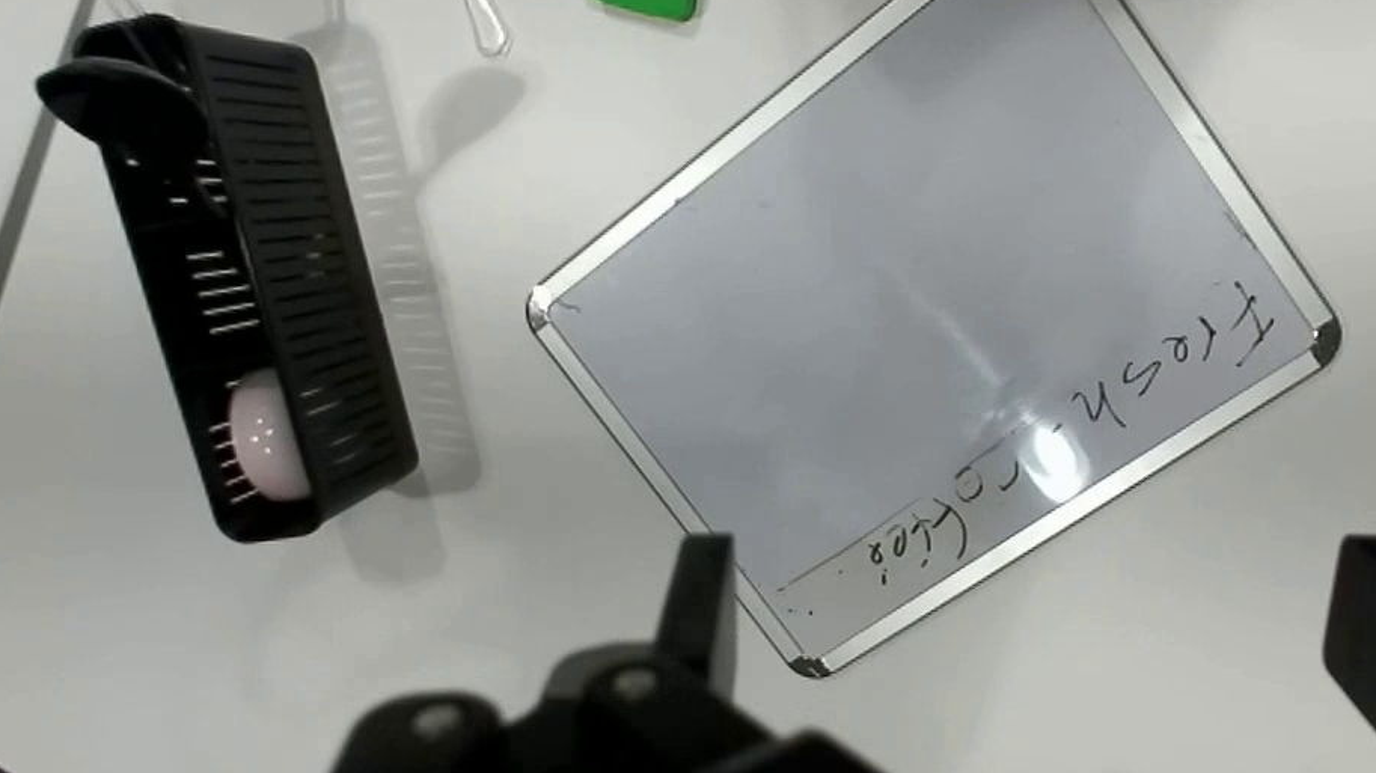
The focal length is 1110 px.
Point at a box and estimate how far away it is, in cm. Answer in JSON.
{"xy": [315, 268], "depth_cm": 60.6}
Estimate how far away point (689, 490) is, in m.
0.647
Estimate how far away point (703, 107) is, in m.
0.599
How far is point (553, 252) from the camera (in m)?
0.632
